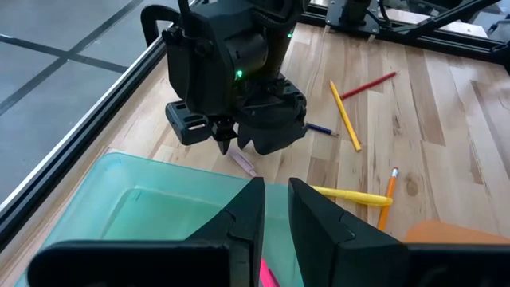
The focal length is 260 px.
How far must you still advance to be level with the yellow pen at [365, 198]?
approximately 20.3 centimeters
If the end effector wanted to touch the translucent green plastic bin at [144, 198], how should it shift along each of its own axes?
15.6 centimeters left; 12.3 centimeters down; 19.3 centimeters forward
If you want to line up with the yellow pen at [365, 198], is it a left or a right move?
right
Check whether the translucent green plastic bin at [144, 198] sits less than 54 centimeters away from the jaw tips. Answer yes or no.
yes
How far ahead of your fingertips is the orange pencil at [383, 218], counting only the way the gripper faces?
approximately 19.1 centimeters
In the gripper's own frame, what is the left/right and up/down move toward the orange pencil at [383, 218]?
15.7 centimeters right; 15.2 centimeters down
